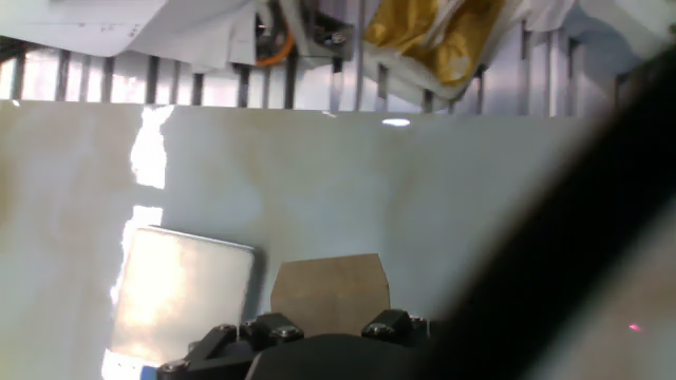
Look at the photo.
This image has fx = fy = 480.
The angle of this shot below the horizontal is 84 deg.
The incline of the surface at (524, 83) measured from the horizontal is 2 deg.
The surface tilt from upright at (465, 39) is 73 deg.
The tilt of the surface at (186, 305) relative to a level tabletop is 2 deg.
